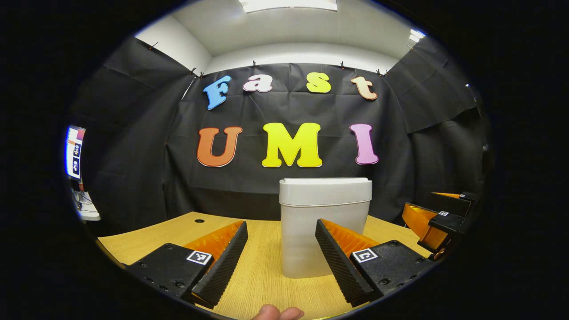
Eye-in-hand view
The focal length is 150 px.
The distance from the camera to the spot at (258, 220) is 747 millimeters.
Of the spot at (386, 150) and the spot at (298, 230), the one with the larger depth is the spot at (386, 150).
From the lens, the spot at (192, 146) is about 824 millimeters away.
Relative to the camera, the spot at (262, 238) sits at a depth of 513 millimeters.
